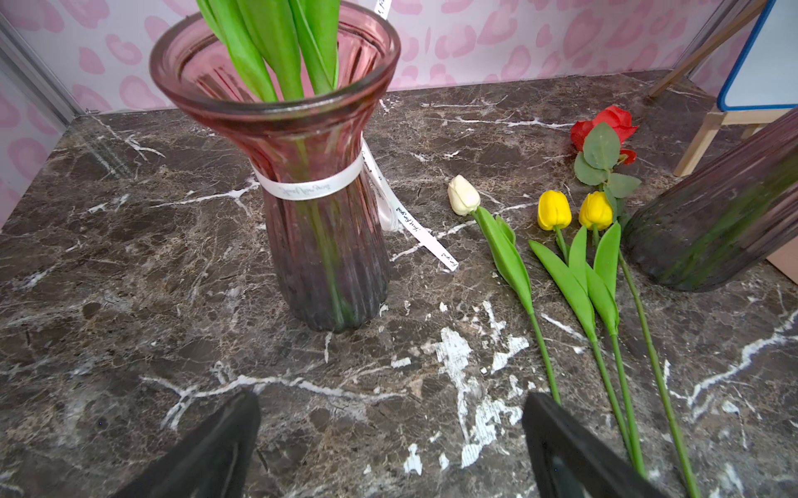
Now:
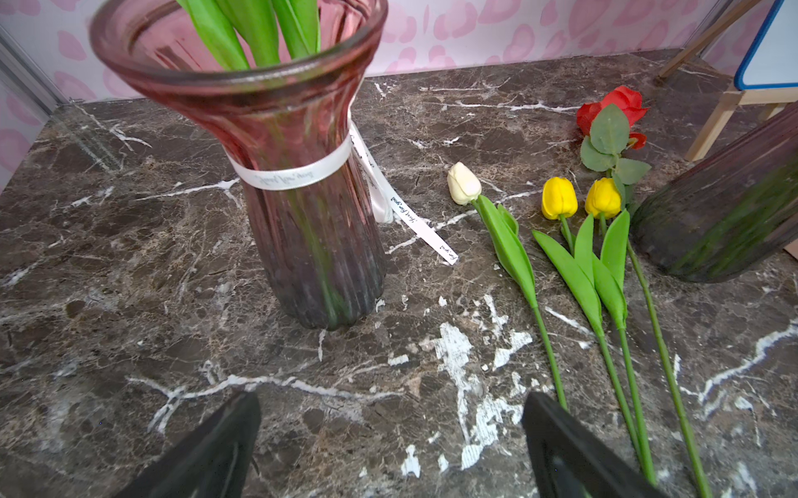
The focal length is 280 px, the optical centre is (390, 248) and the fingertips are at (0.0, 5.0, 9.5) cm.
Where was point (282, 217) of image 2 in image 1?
[299, 225]
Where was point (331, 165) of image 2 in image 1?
[346, 178]
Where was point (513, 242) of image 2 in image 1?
[510, 252]
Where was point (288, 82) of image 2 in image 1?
[317, 112]
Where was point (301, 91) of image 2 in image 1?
[327, 118]
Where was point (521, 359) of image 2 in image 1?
[518, 363]
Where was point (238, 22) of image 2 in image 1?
[267, 52]
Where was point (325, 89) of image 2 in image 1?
[347, 116]
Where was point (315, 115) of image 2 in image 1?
[336, 137]
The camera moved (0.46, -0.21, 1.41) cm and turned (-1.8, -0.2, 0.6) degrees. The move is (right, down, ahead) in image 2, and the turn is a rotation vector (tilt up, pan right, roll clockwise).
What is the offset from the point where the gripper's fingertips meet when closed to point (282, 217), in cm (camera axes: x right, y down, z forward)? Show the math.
In image 1: (299, 225)
Lens distortion: small
Without the rotation = (299, 225) rotated by (1.8, 0.2, -0.6) degrees = (300, 217)
Disparity in x = 300 - 282 = 18 px
Pixels from centre = 300 - 390 = -90 px
Depth = (focal length · move right - pixels from centre · move ahead) / disparity = (280 · 0.46 - (-90) · 1.41) / 18 = (128.8 - (-126.9)) / 18 = 255.7 / 18 = 14.2 cm
Right of the camera = (x - centre x) · depth / focal length = (282 - 390) · 14.2 / 280 = -5.5 cm
Down from the camera = (y - centre y) · depth / focal length = (217 - 248) · 14.2 / 280 = -1.6 cm
Offset = (right, down, depth) - fingertips = (-5.5, -1.6, 14.2) - (0.0, 5.0, 9.5) = (-5.5, -6.6, 4.7) cm
Would the fingertips close on that exact spot? no
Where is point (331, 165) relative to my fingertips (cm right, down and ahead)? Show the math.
In image 1: (346, 178)
Lens distortion: small
Without the rotation = (346, 178) rotated by (1.8, 0.2, -0.6) degrees = (346, 169)
Disparity in x = 346 - 331 = 15 px
Pixels from centre = 346 - 390 = -44 px
Depth = (focal length · move right - pixels from centre · move ahead) / disparity = (280 · 0.46 - (-44) · 1.41) / 15 = (128.8 - (-62.04)) / 15 = 190.84 / 15 = 12.7 cm
Right of the camera ≈ -2.6 cm
Down from the camera ≈ -3.5 cm
Offset = (right, down, depth) - fingertips = (-2.6, -3.5, 12.7) - (0.0, 5.0, 9.5) = (-2.6, -8.5, 3.2) cm
Would the fingertips close on that exact spot? no
